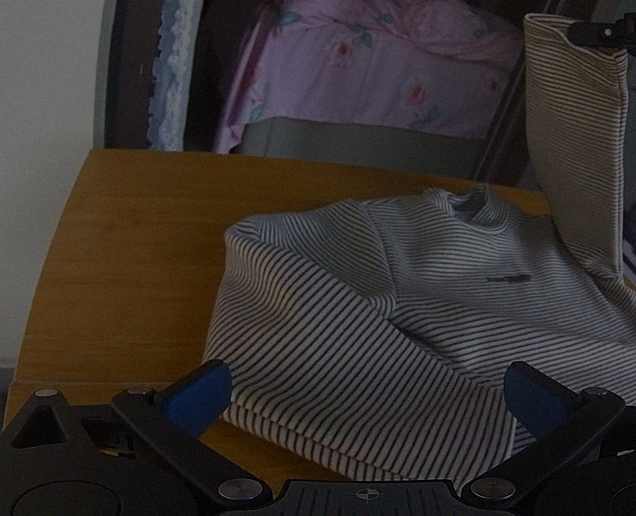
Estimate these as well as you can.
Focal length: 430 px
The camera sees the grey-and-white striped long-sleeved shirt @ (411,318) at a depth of 10.3 in.
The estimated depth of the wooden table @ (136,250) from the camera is 11.2 in.
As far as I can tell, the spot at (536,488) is 2.2 in from the camera.
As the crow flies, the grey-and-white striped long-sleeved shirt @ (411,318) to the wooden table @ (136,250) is 7.5 in.
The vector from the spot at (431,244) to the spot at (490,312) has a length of 2.9 in.
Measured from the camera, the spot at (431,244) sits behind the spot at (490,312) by 1.9 in.
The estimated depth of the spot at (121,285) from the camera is 10.0 in.
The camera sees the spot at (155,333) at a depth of 9.2 in.
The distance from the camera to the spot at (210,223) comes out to 12.9 in.
